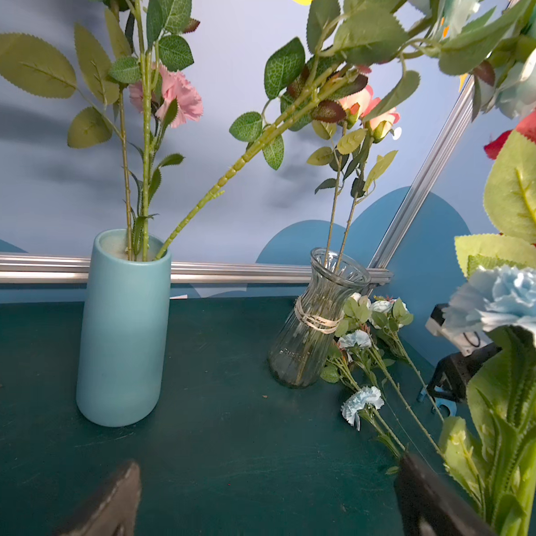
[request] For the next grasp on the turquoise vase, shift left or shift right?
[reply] left
